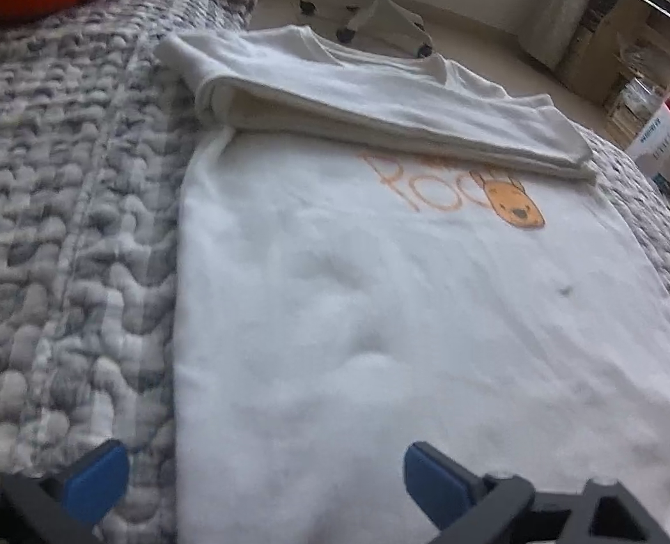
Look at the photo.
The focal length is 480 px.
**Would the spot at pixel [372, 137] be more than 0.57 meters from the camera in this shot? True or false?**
False

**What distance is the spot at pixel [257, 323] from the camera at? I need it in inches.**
Depth: 7.4 inches.

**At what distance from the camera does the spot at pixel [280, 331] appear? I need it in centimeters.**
Maybe 18.9 centimeters.

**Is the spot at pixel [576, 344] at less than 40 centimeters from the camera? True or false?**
True

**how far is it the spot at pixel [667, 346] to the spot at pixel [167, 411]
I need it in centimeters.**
32.1 centimeters or so.

